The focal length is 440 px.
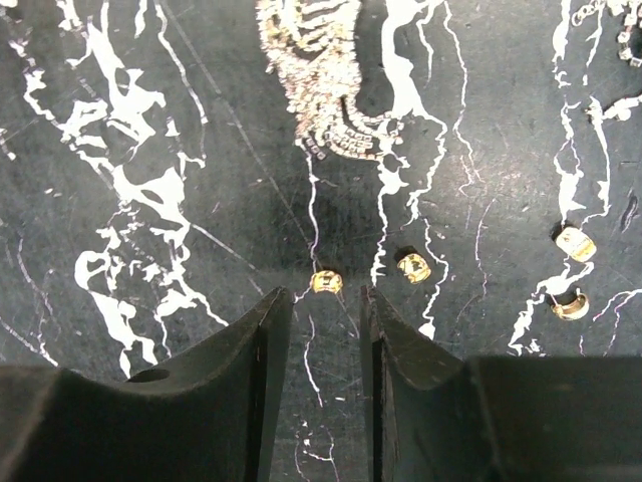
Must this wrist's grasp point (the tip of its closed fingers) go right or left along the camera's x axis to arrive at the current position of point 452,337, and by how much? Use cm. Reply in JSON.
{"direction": "right", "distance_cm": 5.8}

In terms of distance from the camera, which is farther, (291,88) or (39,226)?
(39,226)

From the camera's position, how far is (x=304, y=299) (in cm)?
18.9

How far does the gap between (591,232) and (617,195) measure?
1.6 centimetres

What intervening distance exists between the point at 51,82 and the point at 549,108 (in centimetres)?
17.6

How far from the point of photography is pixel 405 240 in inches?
6.73

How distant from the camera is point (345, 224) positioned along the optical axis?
0.17 meters

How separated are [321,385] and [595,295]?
127mm

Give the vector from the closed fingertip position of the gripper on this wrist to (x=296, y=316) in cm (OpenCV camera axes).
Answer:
(-1.1, 1.4, 4.4)

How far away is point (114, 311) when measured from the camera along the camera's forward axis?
8.01 inches

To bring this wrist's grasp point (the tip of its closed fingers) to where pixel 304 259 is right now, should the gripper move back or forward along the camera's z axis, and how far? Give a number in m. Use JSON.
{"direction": "forward", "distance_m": 0.031}

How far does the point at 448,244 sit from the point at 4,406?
15.6cm

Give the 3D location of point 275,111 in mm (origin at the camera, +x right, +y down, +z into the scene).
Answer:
(-16, -46, 156)

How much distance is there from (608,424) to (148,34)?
166 mm

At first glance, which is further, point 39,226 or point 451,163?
point 39,226

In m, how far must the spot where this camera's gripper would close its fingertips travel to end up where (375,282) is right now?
0.04

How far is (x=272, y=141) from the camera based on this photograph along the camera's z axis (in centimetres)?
16.1

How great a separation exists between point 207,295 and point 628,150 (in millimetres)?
174

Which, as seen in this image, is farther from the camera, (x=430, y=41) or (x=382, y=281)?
(x=382, y=281)

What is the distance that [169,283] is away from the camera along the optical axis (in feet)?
0.63

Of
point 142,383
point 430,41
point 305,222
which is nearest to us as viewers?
point 142,383

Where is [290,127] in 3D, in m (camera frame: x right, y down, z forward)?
(-0.011, -0.041, 0.158)

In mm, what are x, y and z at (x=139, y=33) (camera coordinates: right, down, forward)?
(-61, -70, 150)

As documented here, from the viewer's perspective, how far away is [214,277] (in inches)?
7.44

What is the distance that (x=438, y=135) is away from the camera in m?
0.15

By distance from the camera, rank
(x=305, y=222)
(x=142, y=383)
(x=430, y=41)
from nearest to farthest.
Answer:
(x=142, y=383) < (x=430, y=41) < (x=305, y=222)

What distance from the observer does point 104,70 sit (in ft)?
0.52
